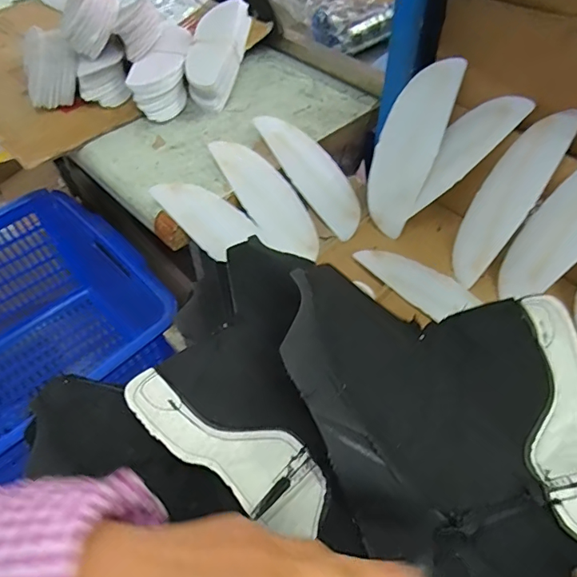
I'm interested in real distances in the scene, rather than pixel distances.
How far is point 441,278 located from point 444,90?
225 mm

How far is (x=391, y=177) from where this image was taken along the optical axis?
0.615 metres

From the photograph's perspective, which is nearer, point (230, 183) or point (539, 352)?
point (539, 352)

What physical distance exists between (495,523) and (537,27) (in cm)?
49.3

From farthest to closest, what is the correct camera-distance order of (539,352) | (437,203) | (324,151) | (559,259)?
(324,151) > (437,203) > (559,259) > (539,352)

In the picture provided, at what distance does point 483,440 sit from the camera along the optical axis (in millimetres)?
308

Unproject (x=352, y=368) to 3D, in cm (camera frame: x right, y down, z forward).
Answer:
(4.5, 5.5, 33.0)

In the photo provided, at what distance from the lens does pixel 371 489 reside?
0.297 meters

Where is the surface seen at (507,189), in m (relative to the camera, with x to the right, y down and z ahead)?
(0.257, -0.116, 0.556)

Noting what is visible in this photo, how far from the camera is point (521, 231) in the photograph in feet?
1.850

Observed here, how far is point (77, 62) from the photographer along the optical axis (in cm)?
72.6

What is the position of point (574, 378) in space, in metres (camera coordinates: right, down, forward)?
(0.201, 0.063, 0.334)

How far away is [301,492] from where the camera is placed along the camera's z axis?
1.097 ft

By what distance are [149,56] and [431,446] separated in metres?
0.696

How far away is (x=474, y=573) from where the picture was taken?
28.2cm

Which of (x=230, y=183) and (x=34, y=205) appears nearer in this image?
(x=230, y=183)

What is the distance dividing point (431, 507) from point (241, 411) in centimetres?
14.3

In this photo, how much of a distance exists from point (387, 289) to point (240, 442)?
29.2 cm

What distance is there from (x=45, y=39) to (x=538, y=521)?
3.050 feet

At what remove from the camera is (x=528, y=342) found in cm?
34.2

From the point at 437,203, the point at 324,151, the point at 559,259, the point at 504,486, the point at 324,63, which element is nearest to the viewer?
the point at 504,486

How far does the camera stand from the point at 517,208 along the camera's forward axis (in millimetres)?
541

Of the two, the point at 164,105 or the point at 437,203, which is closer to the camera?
the point at 437,203
